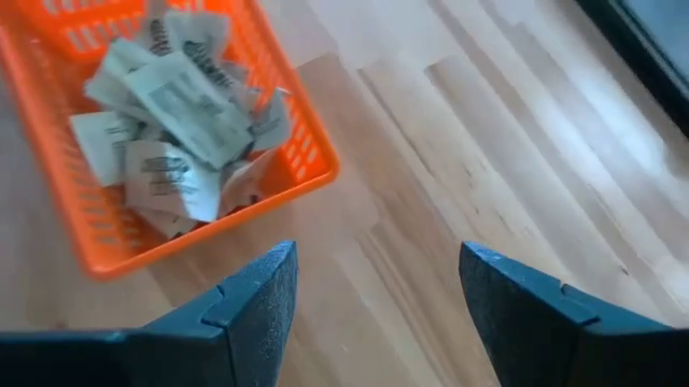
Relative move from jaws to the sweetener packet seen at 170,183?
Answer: 9.7 centimeters left, 0.2 centimeters up, 6.3 centimeters forward
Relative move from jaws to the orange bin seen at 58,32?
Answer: 16.6 centimeters left, 7.2 centimeters up, 10.8 centimeters forward
